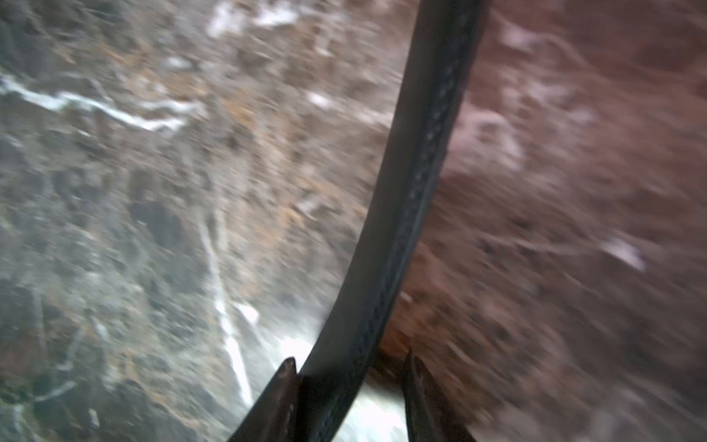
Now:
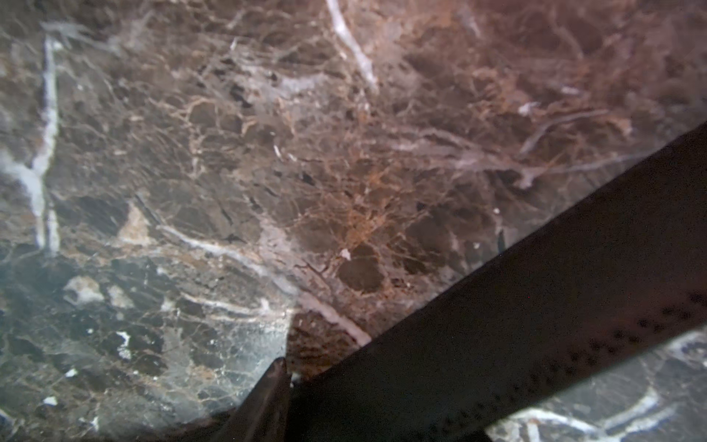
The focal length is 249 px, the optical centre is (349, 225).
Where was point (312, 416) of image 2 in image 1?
on the gripper
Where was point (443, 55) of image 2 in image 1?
out of view
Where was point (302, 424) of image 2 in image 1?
on the gripper
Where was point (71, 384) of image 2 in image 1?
out of view
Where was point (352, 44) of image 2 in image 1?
out of view
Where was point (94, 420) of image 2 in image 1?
out of view
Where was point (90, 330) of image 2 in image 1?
out of view
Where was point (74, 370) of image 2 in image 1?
out of view
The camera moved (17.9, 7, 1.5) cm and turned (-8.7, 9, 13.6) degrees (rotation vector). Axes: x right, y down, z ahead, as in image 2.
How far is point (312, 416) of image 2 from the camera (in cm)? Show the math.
Same point in image 1: it moves with the camera, so can't triangulate
Depth ≈ 8.2 cm
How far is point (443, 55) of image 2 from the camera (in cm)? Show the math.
Same point in image 1: out of view, so can't triangulate
Depth ≈ 7.6 cm
